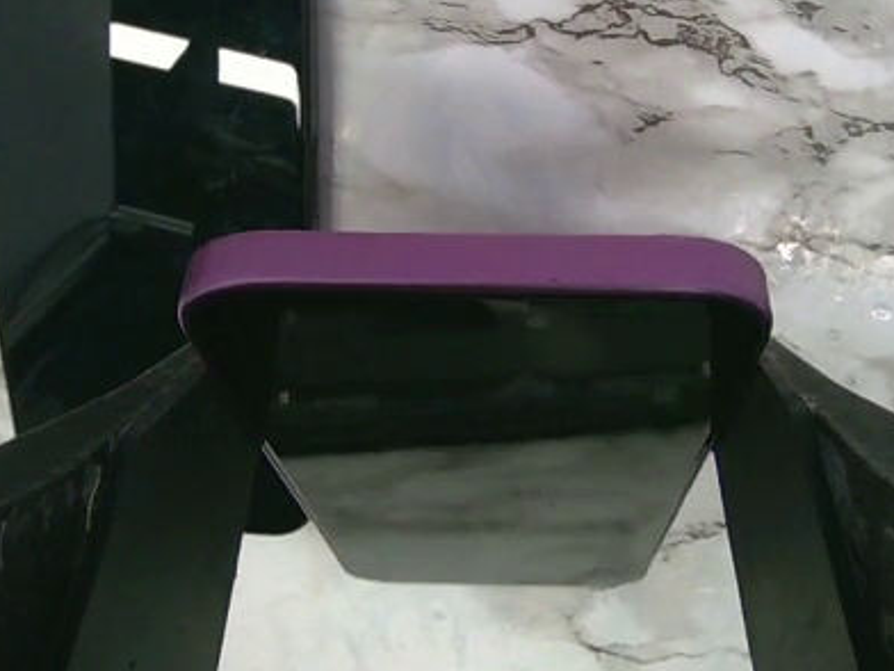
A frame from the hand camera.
How far is the fingertip position from the purple phone near (486,409)? Answer in cm.
Answer: 2.7 centimetres, roughly.
